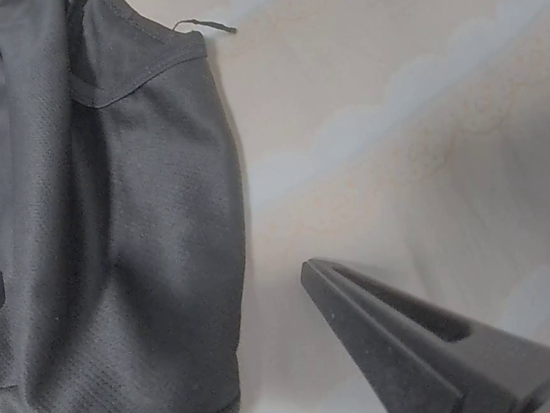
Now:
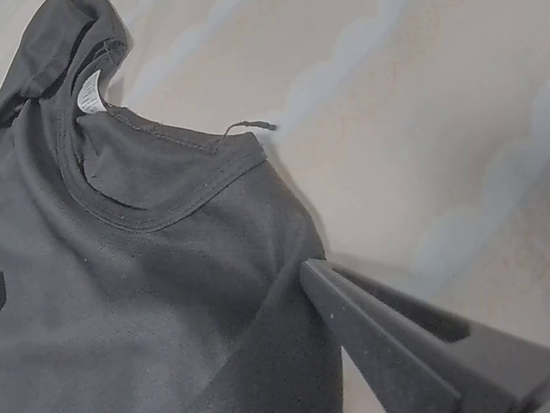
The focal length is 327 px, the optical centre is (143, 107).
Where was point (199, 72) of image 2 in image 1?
out of view
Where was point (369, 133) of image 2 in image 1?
out of view
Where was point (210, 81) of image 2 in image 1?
out of view
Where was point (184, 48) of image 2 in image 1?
out of view
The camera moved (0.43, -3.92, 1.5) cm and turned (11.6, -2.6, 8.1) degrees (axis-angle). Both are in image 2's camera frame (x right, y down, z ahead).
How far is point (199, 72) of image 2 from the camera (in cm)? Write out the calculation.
In image 1: out of view, so can't triangulate
Estimated depth ~ 16.3 cm
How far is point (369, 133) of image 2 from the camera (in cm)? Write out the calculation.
In image 1: out of view, so can't triangulate
Estimated depth ~ 9.5 cm
